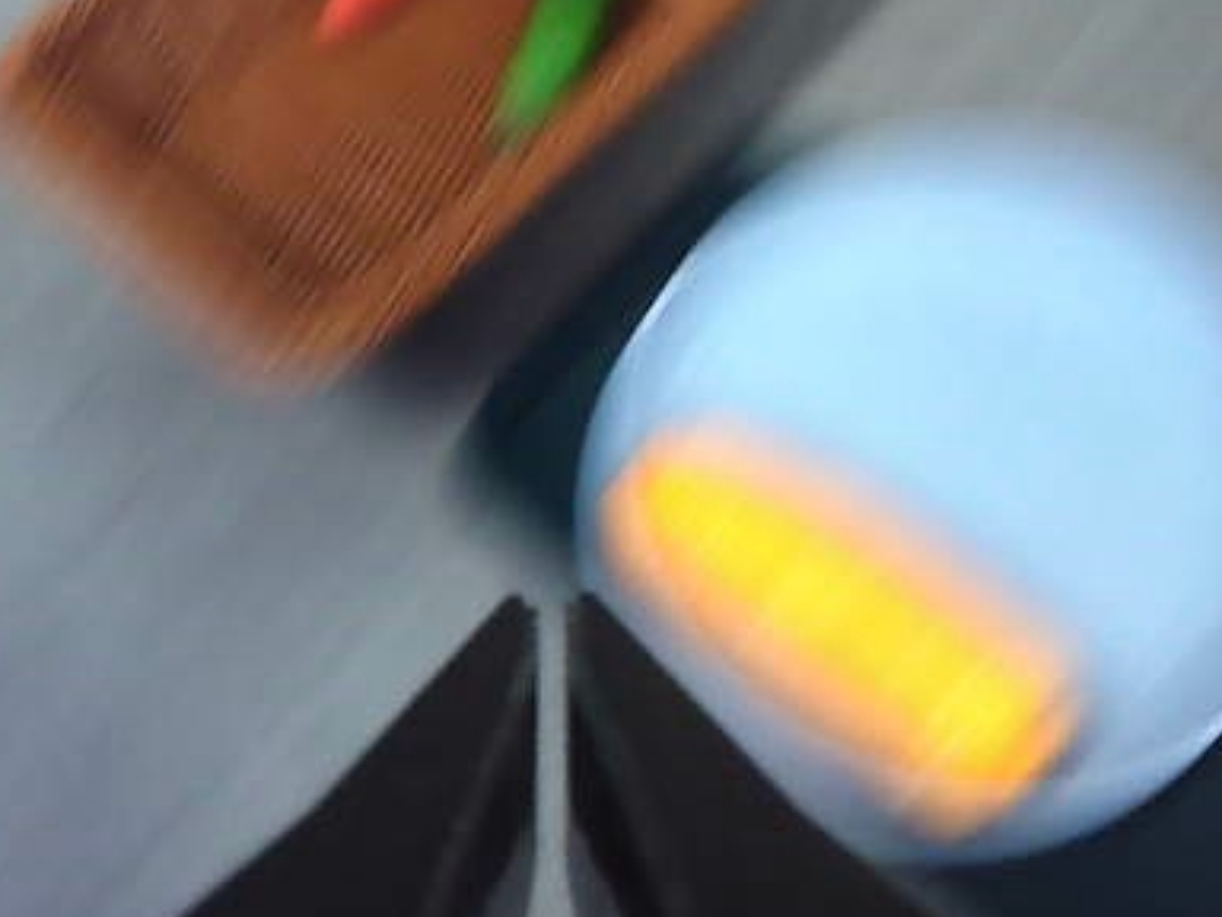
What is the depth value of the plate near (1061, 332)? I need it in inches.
18
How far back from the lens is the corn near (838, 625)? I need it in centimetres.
38
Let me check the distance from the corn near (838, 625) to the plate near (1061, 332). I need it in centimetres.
14
